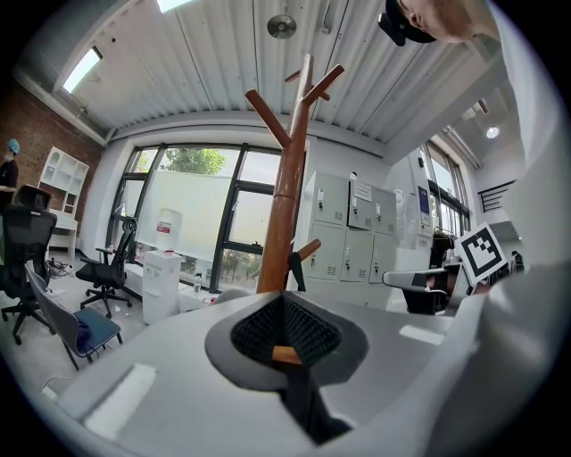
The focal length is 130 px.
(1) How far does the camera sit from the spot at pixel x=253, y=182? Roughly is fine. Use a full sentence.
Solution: From where the picture was taken, the spot at pixel x=253, y=182 is about 1.8 meters away.
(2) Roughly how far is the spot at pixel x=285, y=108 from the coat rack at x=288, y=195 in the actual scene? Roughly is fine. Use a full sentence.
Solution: As the crow flies, the spot at pixel x=285, y=108 to the coat rack at x=288, y=195 is 2.2 meters.
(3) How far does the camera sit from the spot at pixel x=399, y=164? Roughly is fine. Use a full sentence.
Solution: The camera depth at the spot at pixel x=399, y=164 is 1.9 meters.
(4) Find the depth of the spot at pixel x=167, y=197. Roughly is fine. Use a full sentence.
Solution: The estimated depth of the spot at pixel x=167, y=197 from the camera is 1.7 meters.
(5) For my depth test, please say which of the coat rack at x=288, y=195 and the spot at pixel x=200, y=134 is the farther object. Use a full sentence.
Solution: In terms of distance to the camera, between the coat rack at x=288, y=195 and the spot at pixel x=200, y=134 the larger belongs to the spot at pixel x=200, y=134.
